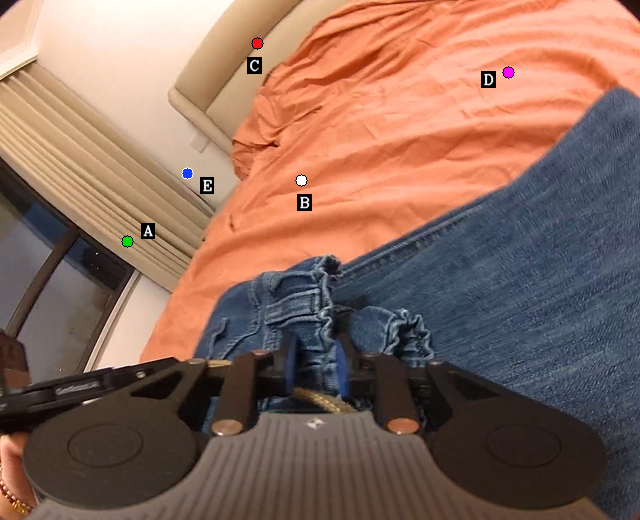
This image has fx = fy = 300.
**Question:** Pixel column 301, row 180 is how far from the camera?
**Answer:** ~460 mm

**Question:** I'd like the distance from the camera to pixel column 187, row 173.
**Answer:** ~1575 mm

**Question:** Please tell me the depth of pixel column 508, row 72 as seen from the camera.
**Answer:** ~214 mm

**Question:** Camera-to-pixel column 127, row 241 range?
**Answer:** ~1181 mm

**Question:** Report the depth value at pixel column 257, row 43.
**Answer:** ~949 mm

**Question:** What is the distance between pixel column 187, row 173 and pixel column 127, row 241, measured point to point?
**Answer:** ~596 mm

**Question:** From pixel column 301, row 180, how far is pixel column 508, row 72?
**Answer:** ~340 mm

